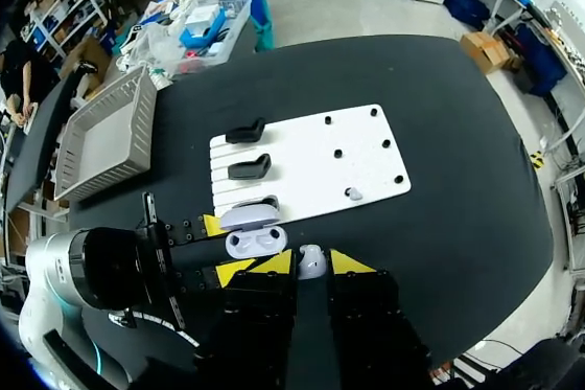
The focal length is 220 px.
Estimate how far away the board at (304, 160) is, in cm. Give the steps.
Physical size ~ 15.9 cm
Edges: (295, 118), (316, 216)
Size in the image = sqrt((316 - 295)**2 + (216 - 118)**2) = 100 px
Depth = focal length * physical size / size in the image = 220 * 15.9 / 100 = 35.0 cm
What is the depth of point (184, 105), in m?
0.386
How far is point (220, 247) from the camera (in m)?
0.297
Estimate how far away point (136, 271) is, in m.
0.132
